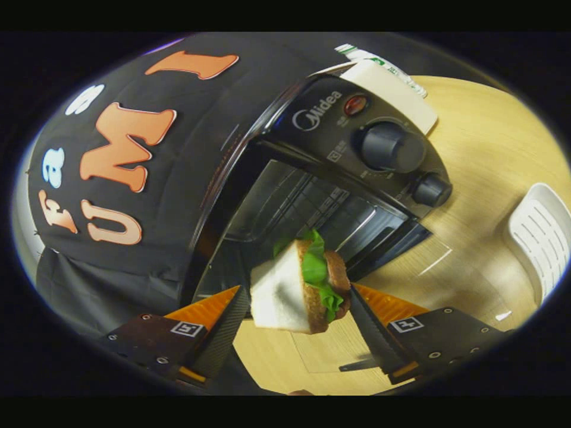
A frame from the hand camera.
Find the distance between the surface at (389, 304) and the camera. Answer in a sentence.
The depth of the surface at (389, 304) is 3.7 inches.
How much larger is the depth of the surface at (371, 170) than that of the small red light at (354, 106)? Answer in a sentence.
Subtracting the depth of the small red light at (354, 106) from that of the surface at (371, 170) gives 1.0 inches.
Given the black toaster oven at (325, 166) and the surface at (459, 239), return the one farther from the camera. Answer in a sentence.
Of the black toaster oven at (325, 166) and the surface at (459, 239), the one sitting further away is the surface at (459, 239).
which is deeper the surface at (425, 251) or the surface at (347, 138)
Answer in a sentence.
Out of the surface at (425, 251) and the surface at (347, 138), the one further from the camera is the surface at (425, 251).
How far is the surface at (446, 242) from me, looking through this camera? Answer in a sentence.
The camera sees the surface at (446, 242) at a depth of 5.6 inches.
Tell me the distance from the camera to the surface at (425, 210). Answer in a sentence.
From where the picture was taken, the surface at (425, 210) is about 6.0 inches away.
